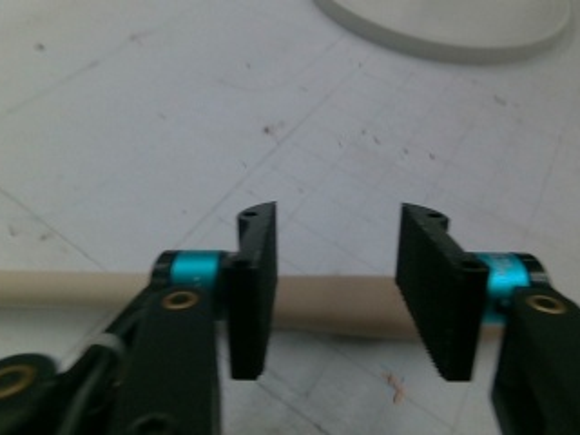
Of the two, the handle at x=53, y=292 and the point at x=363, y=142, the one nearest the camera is the handle at x=53, y=292.
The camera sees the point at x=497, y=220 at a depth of 18.5 centimeters.
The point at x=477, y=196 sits 19.2 centimeters from the camera.
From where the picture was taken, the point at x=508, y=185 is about 19.8 centimeters away.
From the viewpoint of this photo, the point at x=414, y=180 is 19.6 centimeters away.
